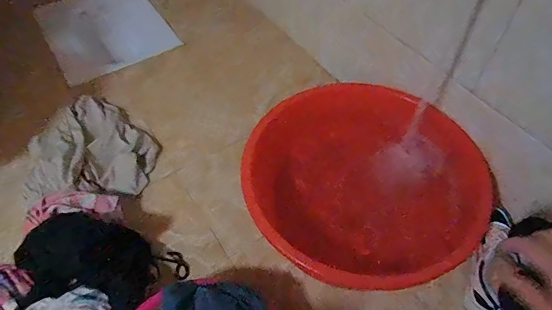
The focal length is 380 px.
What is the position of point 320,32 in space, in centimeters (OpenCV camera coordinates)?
(14.9, -40.6, 126.4)

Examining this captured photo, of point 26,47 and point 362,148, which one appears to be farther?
point 26,47

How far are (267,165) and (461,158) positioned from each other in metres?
0.456

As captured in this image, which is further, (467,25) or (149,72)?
(149,72)

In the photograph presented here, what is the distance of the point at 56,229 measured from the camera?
0.832m

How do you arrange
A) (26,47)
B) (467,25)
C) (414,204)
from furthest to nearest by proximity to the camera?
(26,47) → (414,204) → (467,25)

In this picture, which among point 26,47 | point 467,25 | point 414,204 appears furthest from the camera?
point 26,47

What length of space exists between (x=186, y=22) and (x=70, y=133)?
0.690m

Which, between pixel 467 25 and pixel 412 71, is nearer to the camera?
pixel 467 25

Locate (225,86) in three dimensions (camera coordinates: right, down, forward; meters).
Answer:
(-0.170, -0.232, 1.288)

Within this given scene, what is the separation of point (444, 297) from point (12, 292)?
883 millimetres

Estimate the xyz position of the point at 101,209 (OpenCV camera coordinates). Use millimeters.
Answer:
(-405, 127, 885)

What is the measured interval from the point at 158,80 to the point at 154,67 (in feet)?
0.178

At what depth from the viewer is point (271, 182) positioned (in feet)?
2.824

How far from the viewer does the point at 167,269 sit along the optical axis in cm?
86.9

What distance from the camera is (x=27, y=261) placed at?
0.778 meters

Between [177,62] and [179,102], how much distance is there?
162 mm

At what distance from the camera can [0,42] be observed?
1171 mm

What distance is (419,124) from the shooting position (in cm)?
93.6

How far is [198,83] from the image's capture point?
1.284m

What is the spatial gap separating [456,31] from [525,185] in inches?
14.51

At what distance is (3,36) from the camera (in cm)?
118.4

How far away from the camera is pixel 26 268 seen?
77.3cm
